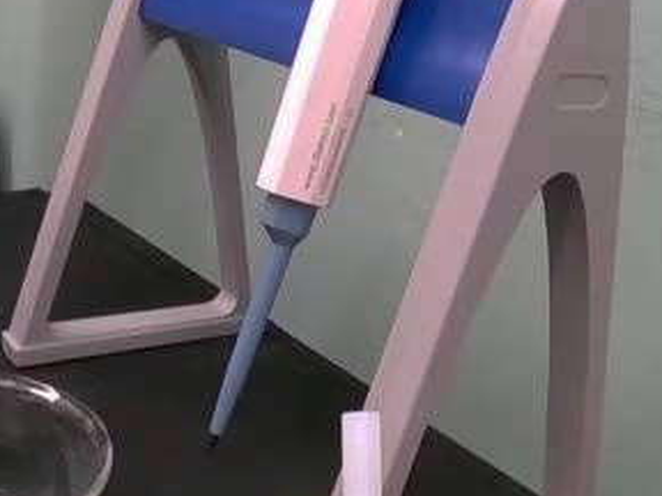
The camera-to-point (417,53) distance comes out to 33.2 centimetres.
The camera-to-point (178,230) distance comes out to 123.9 centimetres.
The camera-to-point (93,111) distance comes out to 49.6 centimetres.
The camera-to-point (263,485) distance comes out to 44.0 centimetres.
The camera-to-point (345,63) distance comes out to 32.6 centimetres.
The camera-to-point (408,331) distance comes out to 30.4 centimetres.
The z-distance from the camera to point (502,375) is 83.1 centimetres.
